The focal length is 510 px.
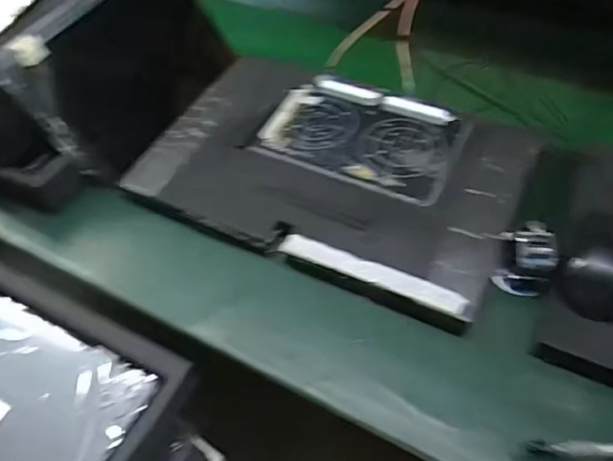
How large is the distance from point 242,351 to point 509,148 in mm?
342

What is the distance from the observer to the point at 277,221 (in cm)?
50.4

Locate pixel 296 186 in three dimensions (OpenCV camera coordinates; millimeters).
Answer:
(-11, -45, 518)

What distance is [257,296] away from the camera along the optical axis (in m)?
0.480

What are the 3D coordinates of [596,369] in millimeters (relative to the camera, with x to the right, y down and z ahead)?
(236, 113, 413)

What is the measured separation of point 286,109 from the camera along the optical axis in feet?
1.942

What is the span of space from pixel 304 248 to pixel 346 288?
5.5 centimetres

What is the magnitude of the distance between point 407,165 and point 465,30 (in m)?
0.546

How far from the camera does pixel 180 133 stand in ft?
1.918

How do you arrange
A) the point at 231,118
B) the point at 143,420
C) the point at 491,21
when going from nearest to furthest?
the point at 143,420, the point at 231,118, the point at 491,21

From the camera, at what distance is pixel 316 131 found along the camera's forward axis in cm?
56.9

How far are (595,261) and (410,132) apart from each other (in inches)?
8.87

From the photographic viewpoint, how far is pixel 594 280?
16.75 inches

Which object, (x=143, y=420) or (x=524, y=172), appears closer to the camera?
(x=143, y=420)

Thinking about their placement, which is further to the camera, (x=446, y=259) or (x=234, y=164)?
(x=234, y=164)

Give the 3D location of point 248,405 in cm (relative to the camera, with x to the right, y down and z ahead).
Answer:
(-8.8, 26.6, 77.6)

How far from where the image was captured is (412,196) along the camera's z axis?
1.658 feet

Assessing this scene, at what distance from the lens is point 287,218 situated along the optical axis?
50.4 centimetres

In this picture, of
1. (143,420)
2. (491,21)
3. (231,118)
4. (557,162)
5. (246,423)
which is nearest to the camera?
(143,420)

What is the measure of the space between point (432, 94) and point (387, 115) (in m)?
0.080

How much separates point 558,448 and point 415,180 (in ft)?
0.876

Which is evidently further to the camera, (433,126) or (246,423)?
(246,423)

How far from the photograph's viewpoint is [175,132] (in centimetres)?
58.8
